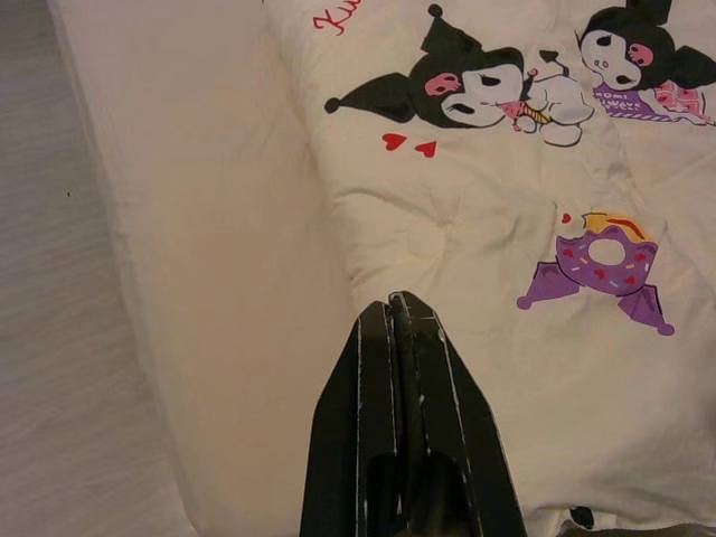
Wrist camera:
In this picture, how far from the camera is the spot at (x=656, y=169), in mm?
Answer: 560 mm
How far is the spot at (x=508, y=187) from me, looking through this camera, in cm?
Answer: 43.9 cm
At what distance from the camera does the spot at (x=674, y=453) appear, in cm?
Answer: 34.1 cm
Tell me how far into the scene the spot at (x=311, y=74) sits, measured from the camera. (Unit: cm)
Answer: 52.2 cm
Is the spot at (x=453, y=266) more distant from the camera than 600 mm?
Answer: no
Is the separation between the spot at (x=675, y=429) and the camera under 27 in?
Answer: yes
